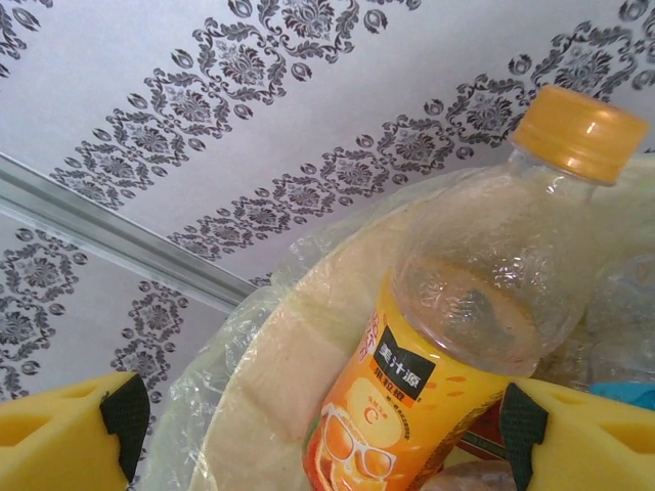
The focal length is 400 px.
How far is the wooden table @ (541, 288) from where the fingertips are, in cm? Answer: This photo doesn't show any wooden table.
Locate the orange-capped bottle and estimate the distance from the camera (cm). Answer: (450, 307), 13.1cm
